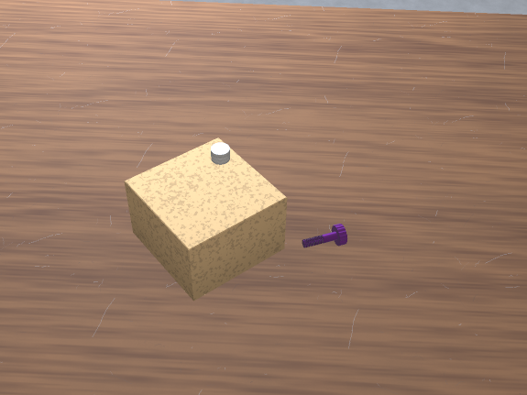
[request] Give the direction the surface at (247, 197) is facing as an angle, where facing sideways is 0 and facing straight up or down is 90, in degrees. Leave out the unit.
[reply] 90
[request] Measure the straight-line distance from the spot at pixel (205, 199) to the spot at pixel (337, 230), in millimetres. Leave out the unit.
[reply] 92
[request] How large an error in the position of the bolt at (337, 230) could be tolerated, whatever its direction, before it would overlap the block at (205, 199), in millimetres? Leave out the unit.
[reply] 11
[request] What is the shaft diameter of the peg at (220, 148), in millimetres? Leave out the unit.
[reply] 12
